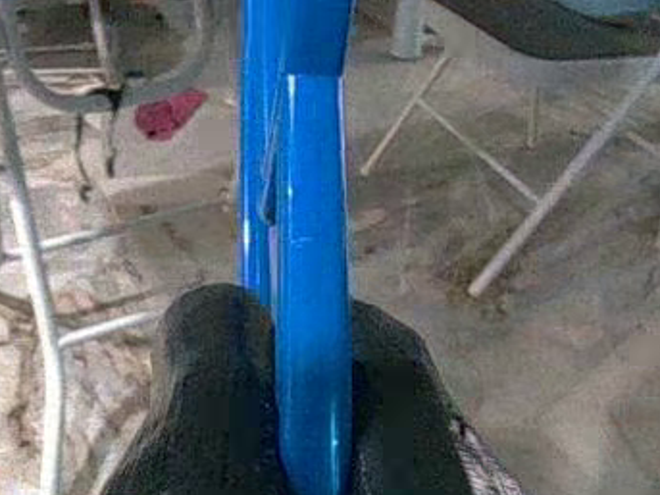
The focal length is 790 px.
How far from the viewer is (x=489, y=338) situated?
4.232 feet

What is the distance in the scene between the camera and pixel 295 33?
0.076 metres

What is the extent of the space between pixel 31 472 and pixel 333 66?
103.9 cm

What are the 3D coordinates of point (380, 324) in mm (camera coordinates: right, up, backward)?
(5, -8, -81)

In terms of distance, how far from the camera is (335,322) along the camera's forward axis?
69mm

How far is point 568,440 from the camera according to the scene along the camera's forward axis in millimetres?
1144

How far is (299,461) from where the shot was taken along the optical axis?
0.212 feet

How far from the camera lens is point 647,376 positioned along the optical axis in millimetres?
1273

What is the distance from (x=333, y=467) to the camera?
2.54 inches

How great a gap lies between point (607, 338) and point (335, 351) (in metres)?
1.349

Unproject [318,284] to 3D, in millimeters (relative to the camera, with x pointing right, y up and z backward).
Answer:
(-1, -3, -70)

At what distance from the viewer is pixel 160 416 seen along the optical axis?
0.070 m

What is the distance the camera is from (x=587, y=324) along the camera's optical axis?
1.352m

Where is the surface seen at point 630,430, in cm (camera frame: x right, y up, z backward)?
(43.0, -26.6, -117.7)

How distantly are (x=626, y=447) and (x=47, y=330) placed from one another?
82.1cm

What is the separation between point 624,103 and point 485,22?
24.8cm

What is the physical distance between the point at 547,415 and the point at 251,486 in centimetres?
118.1
